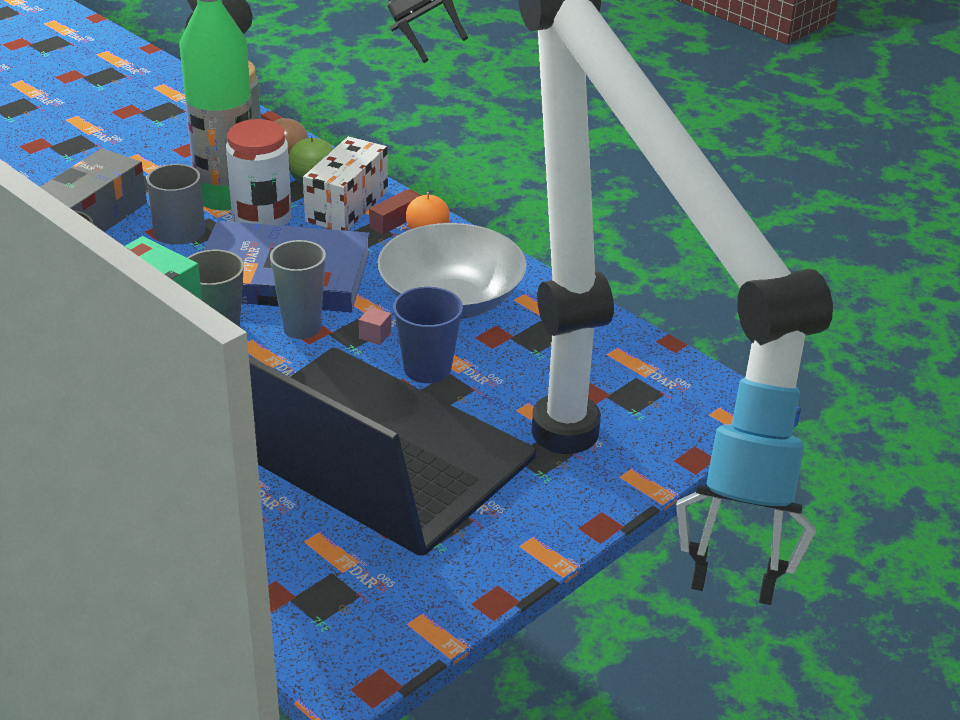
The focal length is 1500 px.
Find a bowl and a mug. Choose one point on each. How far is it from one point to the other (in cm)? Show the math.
Bowl: at (454, 264), depth: about 196.8 cm
Mug: at (176, 204), depth: about 197.6 cm
Difference across the image: about 37.5 cm
Depth difference = 197.6 - 196.8 = 0.8 cm
Total distance = sqrt(difference across the image^2 + depth difference^2) = sqrt(37.5^2 + 0.8^2) = 37.5 cm
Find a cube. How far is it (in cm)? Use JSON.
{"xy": [375, 326], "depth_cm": 183.0}
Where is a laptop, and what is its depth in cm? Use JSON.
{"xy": [371, 453], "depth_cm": 145.7}
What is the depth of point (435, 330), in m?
1.726
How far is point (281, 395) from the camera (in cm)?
149.7
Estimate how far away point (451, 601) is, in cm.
150.5
